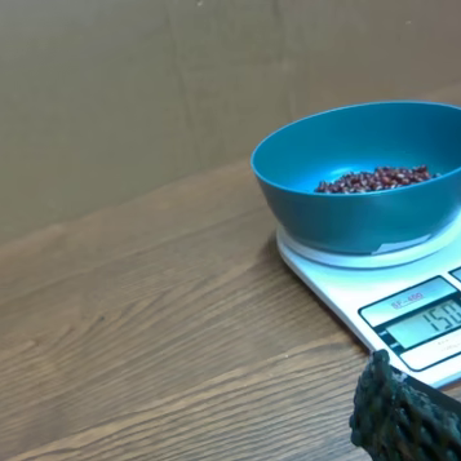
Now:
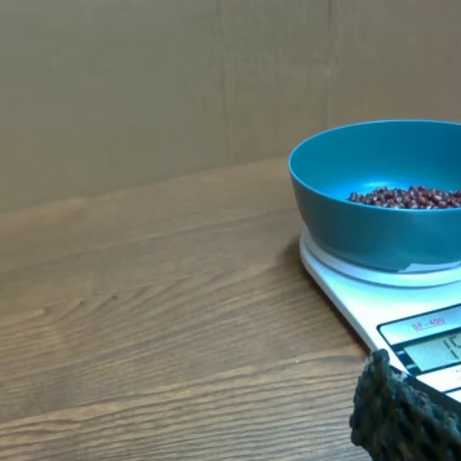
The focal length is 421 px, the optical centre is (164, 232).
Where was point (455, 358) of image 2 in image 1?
[436, 331]
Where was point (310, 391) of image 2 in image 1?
[301, 385]
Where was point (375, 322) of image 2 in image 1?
[356, 306]
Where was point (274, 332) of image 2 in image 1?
[261, 330]
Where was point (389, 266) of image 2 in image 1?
[362, 249]
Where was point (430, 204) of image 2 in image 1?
[394, 183]
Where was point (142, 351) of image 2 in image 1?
[134, 369]
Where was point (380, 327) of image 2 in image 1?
[361, 310]
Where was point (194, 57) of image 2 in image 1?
[151, 71]
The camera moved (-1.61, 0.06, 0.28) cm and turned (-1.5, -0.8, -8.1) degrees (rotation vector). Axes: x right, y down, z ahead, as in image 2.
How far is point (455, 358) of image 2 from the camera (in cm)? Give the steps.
Same point in image 1: (436, 331)
Lens distortion: small
Without the rotation = (436, 331) rotated by (1.5, 0.8, 8.1) degrees = (426, 358)
Shift in x = 426 - 455 = -29 px
Pixels from centre = 426 - 164 = 262 px
Depth = (focal length * move right - pixels from centre * move ahead) / shift = (421 * (-1.61) - 262 * 0.28) / (-29) = (-677.81 - 73.36) / (-29) = -751.17 / (-29) = 25.9 cm
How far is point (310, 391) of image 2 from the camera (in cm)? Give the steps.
Same point in image 1: (301, 385)
Lens distortion: small
Without the rotation = (301, 385) rotated by (1.5, 0.8, 8.1) degrees = (284, 391)
Shift in x = 284 - 310 = -26 px
Pixels from centre = 284 - 164 = 120 px
Depth = (focal length * move right - pixels from centre * move ahead) / shift = (421 * (-1.61) - 120 * 0.28) / (-26) = (-677.81 - 33.6) / (-26) = -711.41 / (-26) = 27.4 cm
